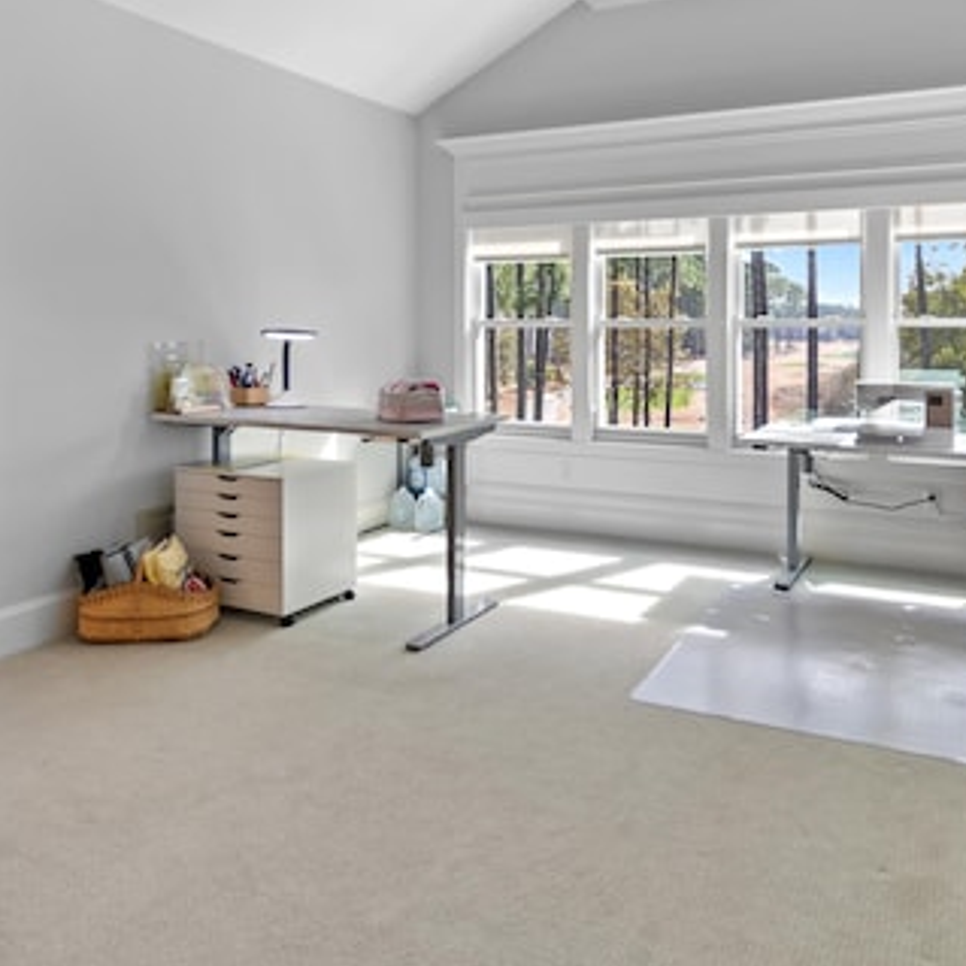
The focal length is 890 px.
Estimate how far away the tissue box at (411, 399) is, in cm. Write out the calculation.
Opposite edges: (377, 403), (446, 403)
True size ~ 29.0 cm
Size in the image = 446 - 377 = 69 px
Distance = focal length * true size / size in the image = 890 * 29.0 / 69 = 374.1 cm
